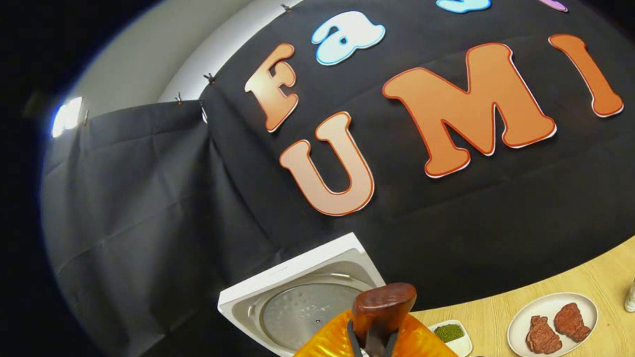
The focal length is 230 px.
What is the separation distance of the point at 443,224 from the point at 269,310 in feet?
1.659

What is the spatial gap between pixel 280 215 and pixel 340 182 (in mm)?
328

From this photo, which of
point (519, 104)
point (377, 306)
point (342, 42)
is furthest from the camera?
point (342, 42)

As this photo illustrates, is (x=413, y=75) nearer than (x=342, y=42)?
Yes

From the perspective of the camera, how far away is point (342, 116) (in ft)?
2.082

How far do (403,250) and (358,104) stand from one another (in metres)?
0.508

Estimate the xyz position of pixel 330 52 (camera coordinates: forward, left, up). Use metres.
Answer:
(0.623, -0.012, 0.463)

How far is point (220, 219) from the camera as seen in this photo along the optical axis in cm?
84.0

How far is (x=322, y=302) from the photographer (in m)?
0.239

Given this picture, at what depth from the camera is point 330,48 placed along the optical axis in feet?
2.036

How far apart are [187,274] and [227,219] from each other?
1.009ft

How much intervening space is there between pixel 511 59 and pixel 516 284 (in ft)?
2.468

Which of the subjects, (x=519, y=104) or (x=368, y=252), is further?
(x=368, y=252)

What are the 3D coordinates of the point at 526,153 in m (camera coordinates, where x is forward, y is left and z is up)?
(0.371, -0.493, 0.092)

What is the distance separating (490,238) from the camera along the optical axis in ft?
1.491

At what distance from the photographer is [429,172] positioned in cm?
52.7

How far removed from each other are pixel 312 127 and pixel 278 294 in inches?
22.87

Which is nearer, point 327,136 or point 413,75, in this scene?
point 413,75

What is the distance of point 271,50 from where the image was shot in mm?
769

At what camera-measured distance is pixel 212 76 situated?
103.6cm

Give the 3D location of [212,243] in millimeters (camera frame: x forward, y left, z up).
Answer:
(755, 406, -252)

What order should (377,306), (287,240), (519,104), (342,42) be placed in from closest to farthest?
(377,306)
(519,104)
(342,42)
(287,240)

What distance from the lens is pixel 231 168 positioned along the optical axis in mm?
975
